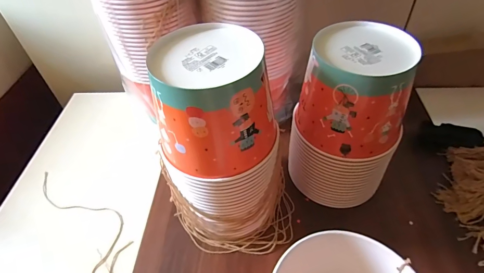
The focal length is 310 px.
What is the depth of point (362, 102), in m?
0.410
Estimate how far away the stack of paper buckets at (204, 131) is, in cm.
43.9
